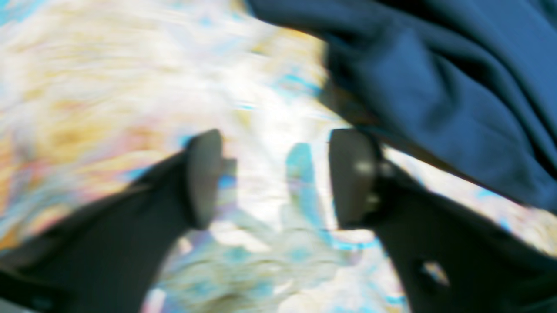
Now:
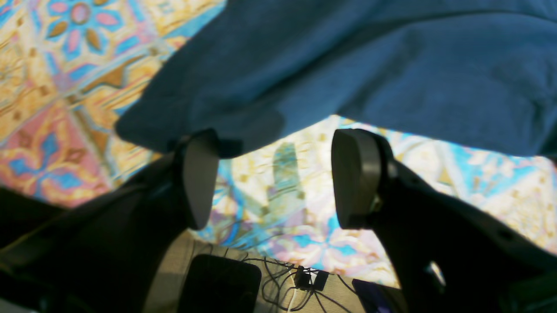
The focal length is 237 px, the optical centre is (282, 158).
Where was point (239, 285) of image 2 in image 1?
out of view
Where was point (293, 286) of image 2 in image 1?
out of view
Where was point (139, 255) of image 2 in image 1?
on the gripper
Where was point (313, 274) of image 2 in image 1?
out of view
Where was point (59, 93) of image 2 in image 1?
out of view
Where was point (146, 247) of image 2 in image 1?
on the gripper
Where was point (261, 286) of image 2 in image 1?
out of view
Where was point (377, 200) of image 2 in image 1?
on the gripper
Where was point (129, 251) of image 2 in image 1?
on the gripper
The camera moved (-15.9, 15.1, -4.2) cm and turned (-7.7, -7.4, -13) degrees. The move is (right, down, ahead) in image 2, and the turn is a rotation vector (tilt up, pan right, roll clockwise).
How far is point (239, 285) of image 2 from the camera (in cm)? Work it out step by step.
Match in image 1: out of view, so can't triangulate
Depth ≈ 101.1 cm
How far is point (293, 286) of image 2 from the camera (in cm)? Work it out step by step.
Match in image 1: out of view, so can't triangulate
Depth ≈ 101.1 cm
